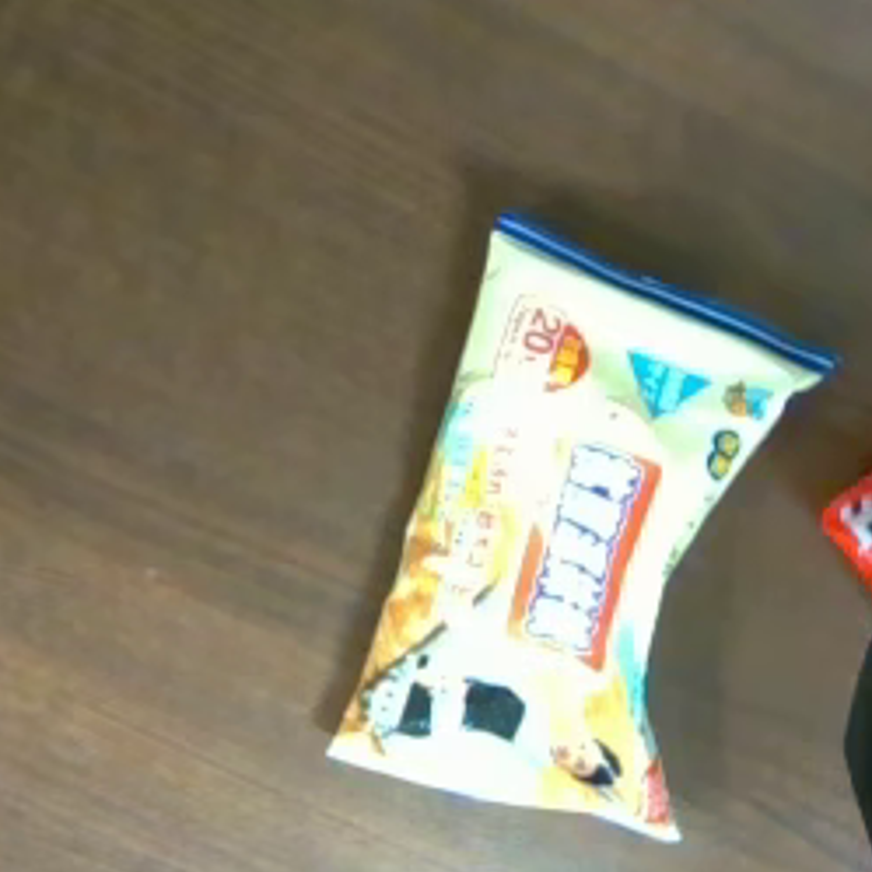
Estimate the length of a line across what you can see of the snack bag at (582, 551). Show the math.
True span ≈ 20.3 cm
Opposite edges: (504, 800), (666, 289)
Span in the image = √((666 - 504)² + (800 - 289)²) = 536 px
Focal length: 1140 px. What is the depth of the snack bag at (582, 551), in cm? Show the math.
Distance from the camera = focal length × true span / span in the image = 1140 × 20.3 / 536 = 43.2 cm
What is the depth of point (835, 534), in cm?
47.2
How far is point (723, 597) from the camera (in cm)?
47.7
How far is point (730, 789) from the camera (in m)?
0.470
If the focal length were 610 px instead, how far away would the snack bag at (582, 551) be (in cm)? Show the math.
Distance from the camera = focal length × true span / span in the image = 610 × 20.3 / 536 = 23.1 cm
